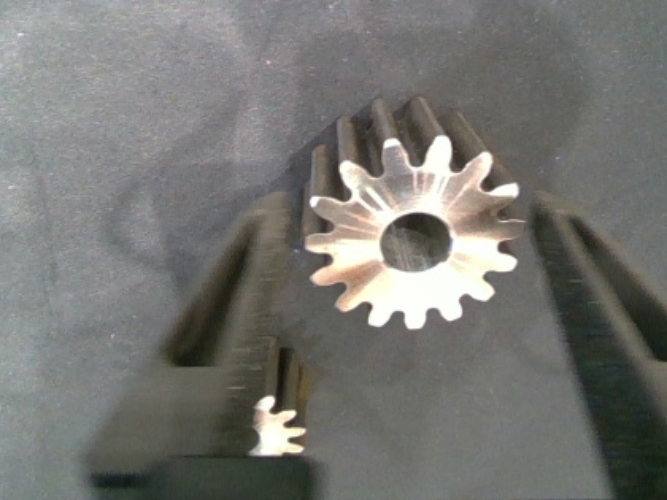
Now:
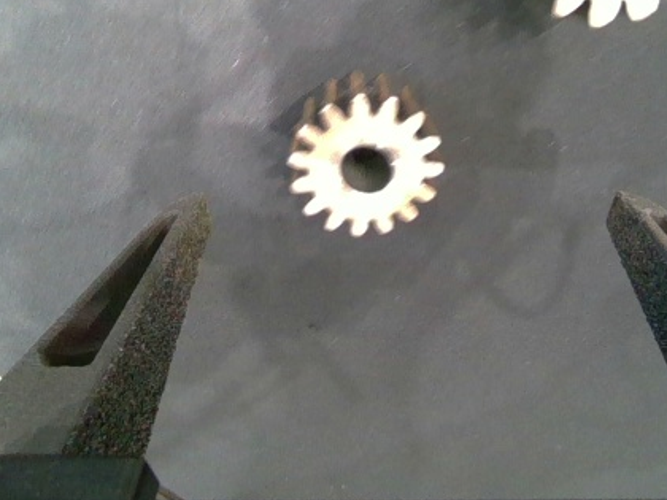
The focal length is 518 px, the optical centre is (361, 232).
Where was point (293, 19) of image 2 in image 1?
[161, 296]
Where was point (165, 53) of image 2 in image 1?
[52, 331]
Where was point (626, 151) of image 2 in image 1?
[507, 353]
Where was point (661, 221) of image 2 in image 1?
on the gripper
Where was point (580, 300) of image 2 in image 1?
[496, 466]
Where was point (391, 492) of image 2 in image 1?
out of view
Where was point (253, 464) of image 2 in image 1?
out of view
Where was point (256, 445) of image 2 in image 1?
out of view
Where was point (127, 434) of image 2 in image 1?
on the gripper
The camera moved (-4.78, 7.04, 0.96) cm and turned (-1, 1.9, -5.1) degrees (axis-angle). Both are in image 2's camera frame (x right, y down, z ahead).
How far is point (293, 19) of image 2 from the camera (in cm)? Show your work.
Same point in image 1: (161, 296)
Lens distortion: small
Corrected for the turn = (161, 296) rotated by (1, -1.9, 5.1) degrees = (137, 269)
Disparity in y = 269 - 19 = 250 px
Pixels from centre = 269 - 232 = 37 px
Depth = (focal length * move down - pixels from centre * move ahead) / disparity = (518 * 7.04 - 37 * 0.96) / 250 = (3646.72 - 35.52) / 250 = 3611.2 / 250 = 14.4 cm
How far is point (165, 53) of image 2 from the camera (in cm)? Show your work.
Same point in image 1: (52, 331)
Lens distortion: small
Corrected for the turn = (52, 331) rotated by (1, -1.9, 5.1) degrees = (22, 295)
Disparity in y = 295 - 53 = 242 px
Pixels from centre = 295 - 232 = 63 px
Depth = (focal length * move down - pixels from centre * move ahead) / disparity = (518 * 7.04 - 63 * 0.96) / 242 = (3646.72 - 60.48) / 242 = 3586.24 / 242 = 14.8 cm
